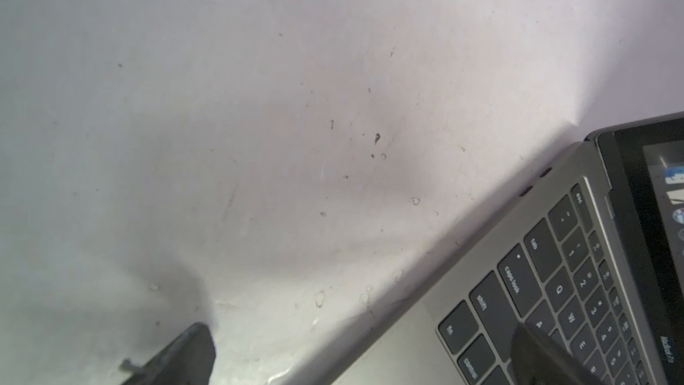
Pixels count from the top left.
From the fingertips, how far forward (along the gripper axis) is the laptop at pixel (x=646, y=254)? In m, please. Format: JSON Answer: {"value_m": 0.068}
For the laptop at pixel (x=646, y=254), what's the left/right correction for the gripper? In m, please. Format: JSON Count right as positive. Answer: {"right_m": 0.155}
